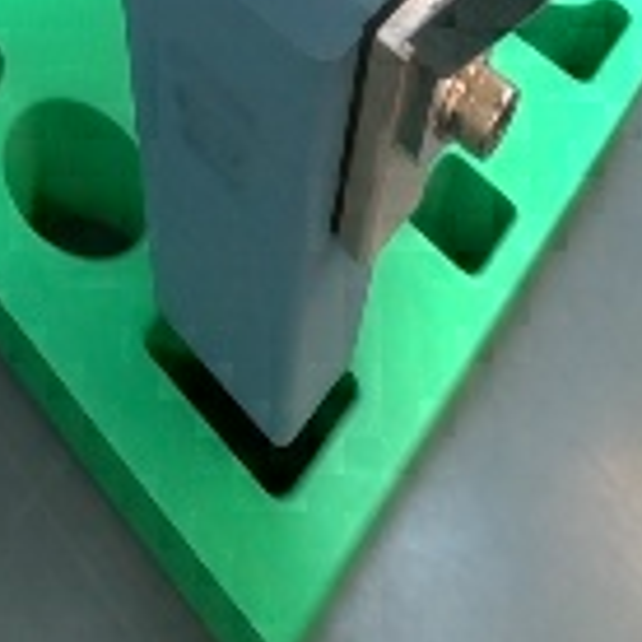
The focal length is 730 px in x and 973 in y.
camera range to point x=565, y=81: 253 mm.
point x=593, y=467 camera distance: 255 mm.
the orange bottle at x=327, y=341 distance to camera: Not in view.
